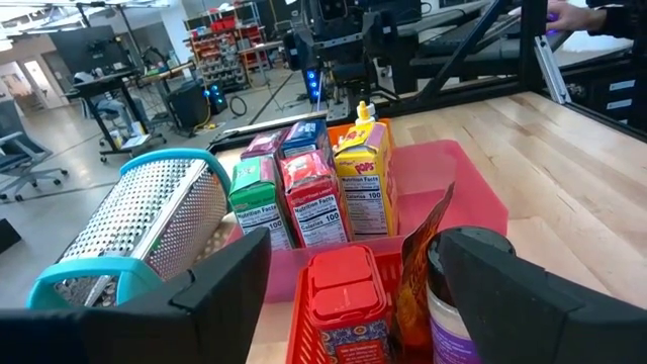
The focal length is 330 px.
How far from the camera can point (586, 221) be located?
358 mm

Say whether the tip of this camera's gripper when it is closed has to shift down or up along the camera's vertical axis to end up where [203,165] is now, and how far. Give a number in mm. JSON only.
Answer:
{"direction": "up", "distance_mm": 45}

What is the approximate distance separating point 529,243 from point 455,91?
1.515 ft

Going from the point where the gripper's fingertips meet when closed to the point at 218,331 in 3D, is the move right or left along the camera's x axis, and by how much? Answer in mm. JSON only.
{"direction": "left", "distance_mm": 33}

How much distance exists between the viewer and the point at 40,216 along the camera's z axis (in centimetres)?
259.2

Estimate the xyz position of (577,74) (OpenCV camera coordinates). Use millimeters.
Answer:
(539, -237, 694)

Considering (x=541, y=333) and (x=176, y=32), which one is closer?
(x=541, y=333)

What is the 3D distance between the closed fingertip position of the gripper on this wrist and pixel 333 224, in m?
0.175

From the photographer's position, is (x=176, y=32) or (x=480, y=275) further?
(x=176, y=32)

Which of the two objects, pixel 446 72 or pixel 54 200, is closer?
pixel 446 72

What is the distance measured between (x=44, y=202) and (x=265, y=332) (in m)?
3.425

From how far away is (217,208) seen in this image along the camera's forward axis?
451 millimetres

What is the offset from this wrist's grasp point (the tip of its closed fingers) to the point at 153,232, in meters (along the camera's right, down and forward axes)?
(-0.184, 0.028, 0.218)

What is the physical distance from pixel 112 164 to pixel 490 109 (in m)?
3.450

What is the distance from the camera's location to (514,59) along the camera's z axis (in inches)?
29.11

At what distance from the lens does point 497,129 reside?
0.560 meters

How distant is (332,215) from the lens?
0.279 meters

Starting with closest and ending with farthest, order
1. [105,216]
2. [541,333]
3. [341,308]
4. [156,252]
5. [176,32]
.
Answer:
[541,333], [341,308], [156,252], [105,216], [176,32]

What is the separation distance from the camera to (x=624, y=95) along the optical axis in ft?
2.372

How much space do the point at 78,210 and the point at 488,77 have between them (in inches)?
115.49

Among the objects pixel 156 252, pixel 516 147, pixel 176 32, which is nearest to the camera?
pixel 156 252

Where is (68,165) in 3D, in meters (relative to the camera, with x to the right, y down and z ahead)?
(-2.708, -0.209, 3.402)

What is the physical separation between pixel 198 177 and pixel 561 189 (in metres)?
0.458

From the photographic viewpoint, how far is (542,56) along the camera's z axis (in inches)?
25.45

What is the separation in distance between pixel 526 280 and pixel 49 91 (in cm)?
519.5

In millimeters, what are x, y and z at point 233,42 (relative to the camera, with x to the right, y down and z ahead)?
(-1131, -1726, 3956)

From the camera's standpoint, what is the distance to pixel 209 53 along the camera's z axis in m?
3.943
